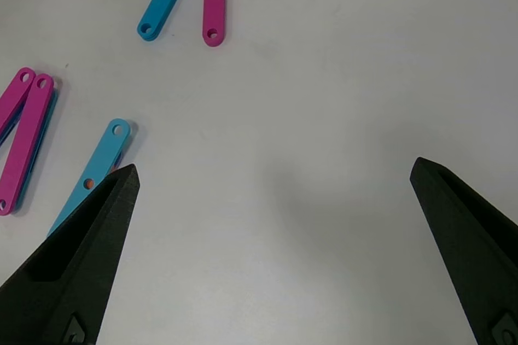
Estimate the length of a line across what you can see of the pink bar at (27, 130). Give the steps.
True size ≈ 12.8 cm
Endpoints: (0, 215), (46, 75)
Apparent size = sqrt((46 - 0)^2 + (215 - 75)^2) = 147 px
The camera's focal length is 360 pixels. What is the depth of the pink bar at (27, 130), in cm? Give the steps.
Distance from the camera = focal length * true size / apparent size = 360 * 12.8 / 147 = 31.3 cm
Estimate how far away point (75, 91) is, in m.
0.321
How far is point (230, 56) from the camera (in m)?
0.300
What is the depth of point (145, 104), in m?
0.306
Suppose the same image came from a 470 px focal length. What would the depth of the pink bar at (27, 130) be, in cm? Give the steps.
Distance from the camera = focal length * true size / apparent size = 470 * 12.8 / 147 = 40.9 cm
